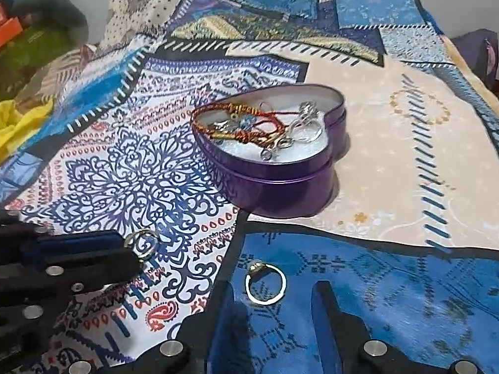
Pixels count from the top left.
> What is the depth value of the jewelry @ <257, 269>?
about 5.7 inches
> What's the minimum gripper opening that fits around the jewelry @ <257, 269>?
about 0.8 inches
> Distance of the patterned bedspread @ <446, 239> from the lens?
about 5.4 inches
